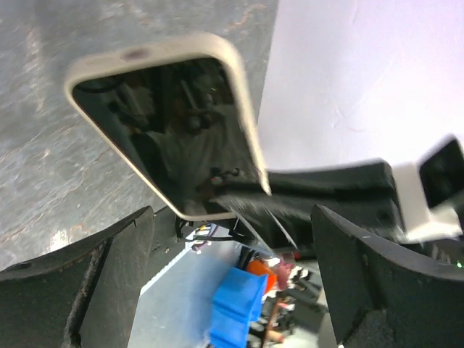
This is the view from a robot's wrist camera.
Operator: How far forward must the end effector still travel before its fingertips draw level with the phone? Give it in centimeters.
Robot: 2.5
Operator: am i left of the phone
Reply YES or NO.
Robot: NO
